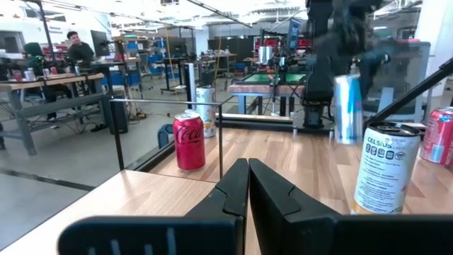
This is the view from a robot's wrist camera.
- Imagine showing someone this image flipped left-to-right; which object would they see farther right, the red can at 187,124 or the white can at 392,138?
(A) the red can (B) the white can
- (A)
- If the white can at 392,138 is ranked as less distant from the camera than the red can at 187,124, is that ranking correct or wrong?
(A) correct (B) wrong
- (A)
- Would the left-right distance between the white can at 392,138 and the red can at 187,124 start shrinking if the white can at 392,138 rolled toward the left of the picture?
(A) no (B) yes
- (B)
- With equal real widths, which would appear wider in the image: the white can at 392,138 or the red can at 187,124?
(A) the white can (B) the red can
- (A)
